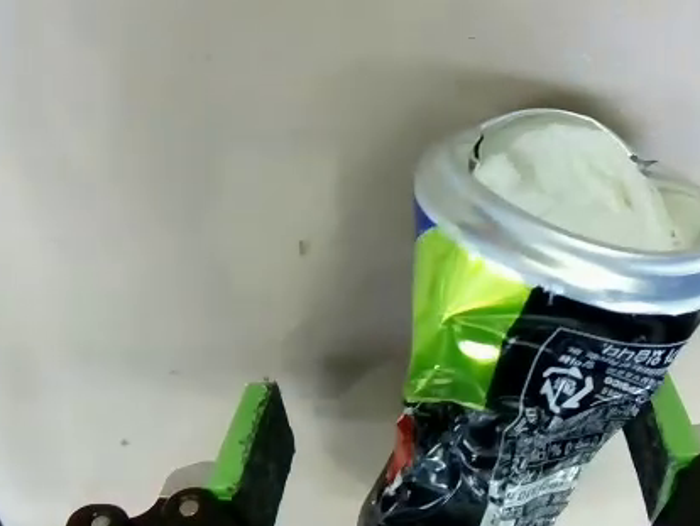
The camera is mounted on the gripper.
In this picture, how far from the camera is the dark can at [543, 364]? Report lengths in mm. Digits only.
90
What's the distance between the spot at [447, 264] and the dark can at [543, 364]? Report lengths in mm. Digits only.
21
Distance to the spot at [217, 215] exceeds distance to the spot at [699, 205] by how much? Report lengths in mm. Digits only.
36
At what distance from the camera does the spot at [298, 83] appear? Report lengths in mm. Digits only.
117
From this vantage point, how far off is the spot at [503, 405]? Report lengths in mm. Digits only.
94
